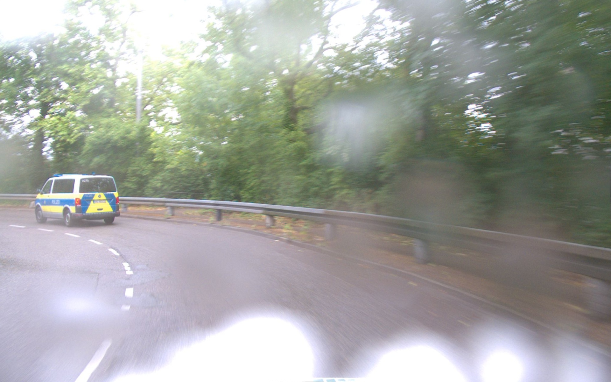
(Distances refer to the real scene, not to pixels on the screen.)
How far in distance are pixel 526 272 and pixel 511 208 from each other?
1.88m

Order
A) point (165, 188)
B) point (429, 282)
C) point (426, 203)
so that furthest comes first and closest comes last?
point (165, 188)
point (426, 203)
point (429, 282)

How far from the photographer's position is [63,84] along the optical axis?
102 feet

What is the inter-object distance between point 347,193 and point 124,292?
9.49m

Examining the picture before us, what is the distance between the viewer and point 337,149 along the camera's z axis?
55.2ft

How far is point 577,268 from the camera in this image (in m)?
5.50

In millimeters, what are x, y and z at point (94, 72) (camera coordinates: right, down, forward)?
(-12345, -6292, 29314)

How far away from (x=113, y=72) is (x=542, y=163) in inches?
1134

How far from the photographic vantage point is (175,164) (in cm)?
2538

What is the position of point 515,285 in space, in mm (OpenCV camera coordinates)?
(2747, 1248, 6890)

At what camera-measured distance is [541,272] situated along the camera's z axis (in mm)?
8332

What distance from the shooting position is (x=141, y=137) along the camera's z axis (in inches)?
1135

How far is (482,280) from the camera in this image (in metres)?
7.29

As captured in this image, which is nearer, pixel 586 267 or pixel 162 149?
pixel 586 267

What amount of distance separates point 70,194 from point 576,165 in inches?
705

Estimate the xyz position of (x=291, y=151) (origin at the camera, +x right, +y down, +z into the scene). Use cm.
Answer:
(-68, -124, 1841)

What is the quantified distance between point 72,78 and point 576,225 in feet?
103

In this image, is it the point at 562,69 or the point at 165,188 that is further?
the point at 165,188

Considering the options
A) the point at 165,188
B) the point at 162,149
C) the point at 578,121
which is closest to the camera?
the point at 578,121

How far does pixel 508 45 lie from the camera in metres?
8.13

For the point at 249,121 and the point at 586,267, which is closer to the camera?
the point at 586,267

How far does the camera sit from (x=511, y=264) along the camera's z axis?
913cm

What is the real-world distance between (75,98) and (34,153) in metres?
4.81
